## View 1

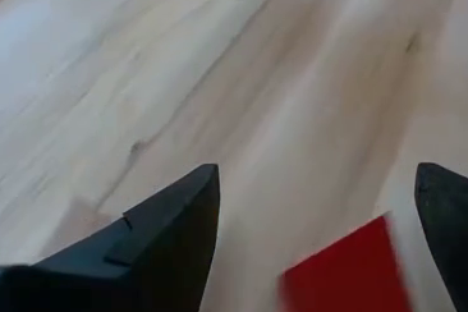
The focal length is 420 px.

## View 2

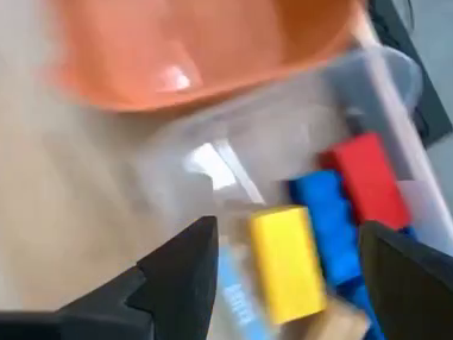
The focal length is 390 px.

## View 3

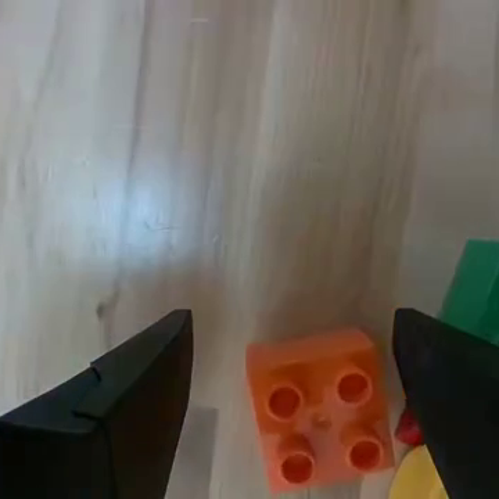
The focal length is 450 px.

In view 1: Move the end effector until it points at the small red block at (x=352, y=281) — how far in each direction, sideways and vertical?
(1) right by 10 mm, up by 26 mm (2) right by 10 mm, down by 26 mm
(2)
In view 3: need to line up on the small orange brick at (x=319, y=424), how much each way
Right by 6 mm, down by 20 mm
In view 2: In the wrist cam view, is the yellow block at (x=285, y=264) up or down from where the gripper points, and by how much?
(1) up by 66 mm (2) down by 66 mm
(2)
